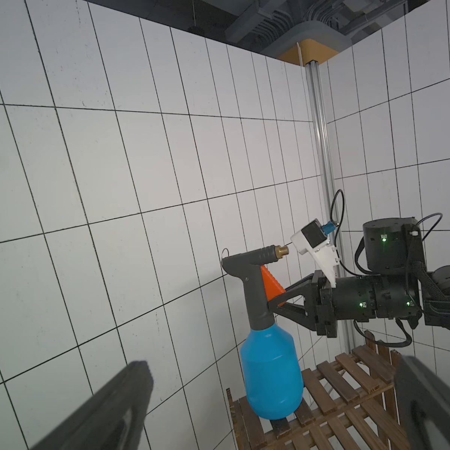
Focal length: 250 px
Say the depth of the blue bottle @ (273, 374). 0.366 metres
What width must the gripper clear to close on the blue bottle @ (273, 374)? 0.085 metres
